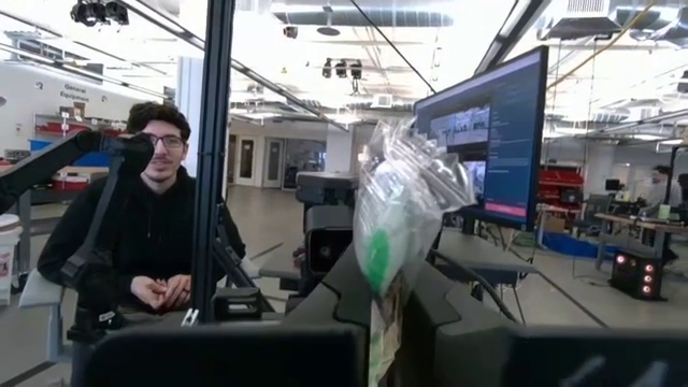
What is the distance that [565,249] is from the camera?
5.269 m

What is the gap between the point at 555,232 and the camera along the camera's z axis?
536.9 cm

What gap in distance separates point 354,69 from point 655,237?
167.93 inches

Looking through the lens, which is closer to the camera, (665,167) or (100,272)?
(100,272)

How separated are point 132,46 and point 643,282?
21.850ft

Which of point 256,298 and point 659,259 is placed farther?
point 659,259

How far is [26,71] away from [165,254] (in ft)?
15.897

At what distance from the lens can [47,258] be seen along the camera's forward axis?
947 mm

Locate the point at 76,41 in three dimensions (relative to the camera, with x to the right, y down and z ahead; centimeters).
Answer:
(-327.8, -187.9, 424.3)

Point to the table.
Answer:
(81, 173)

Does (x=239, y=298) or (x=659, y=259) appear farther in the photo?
(x=659, y=259)

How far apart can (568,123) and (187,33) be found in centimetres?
505.5

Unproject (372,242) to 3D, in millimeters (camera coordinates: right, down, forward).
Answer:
(6, 11, 78)

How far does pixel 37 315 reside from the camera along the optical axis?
7.567 ft

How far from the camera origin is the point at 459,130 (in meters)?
1.088

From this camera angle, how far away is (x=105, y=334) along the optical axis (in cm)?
66.0

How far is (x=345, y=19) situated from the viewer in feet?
11.847

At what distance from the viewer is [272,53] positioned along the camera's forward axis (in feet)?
15.542
